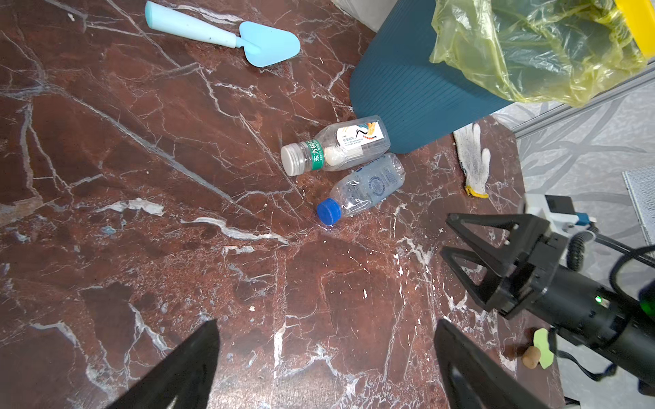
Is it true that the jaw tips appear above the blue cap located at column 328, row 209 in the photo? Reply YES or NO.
NO

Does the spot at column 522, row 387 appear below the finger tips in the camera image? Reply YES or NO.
YES

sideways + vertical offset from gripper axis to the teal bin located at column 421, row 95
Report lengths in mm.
right 138, then up 70

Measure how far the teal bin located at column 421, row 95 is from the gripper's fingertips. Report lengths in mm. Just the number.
327

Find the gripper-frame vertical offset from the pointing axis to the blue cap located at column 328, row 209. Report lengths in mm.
down 54

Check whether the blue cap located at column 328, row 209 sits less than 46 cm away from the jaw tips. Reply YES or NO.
YES

